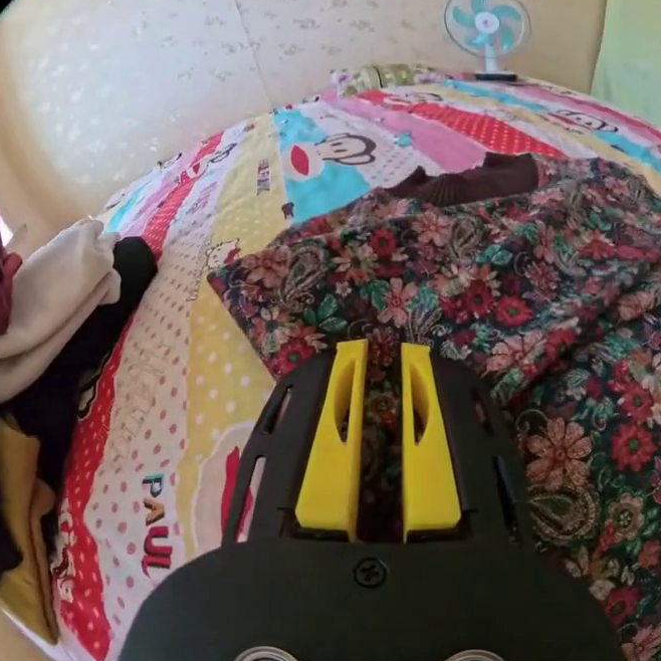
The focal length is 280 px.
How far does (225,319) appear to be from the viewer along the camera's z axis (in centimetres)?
24.8

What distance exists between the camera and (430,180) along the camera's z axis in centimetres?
30.8

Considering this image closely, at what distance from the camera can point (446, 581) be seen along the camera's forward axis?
0.125ft

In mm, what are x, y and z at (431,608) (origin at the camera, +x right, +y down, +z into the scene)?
(16, 51, 34)

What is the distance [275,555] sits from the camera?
0.049m

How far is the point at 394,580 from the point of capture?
4.1cm

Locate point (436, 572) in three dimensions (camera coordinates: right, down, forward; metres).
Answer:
(0.019, 0.048, 0.040)

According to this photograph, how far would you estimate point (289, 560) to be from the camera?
0.155 ft

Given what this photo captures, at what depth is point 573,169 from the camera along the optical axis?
0.253 meters

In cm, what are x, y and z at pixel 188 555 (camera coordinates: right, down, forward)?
(-9.8, 13.5, 13.4)

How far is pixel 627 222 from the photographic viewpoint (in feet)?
0.531

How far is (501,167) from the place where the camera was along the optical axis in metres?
0.308
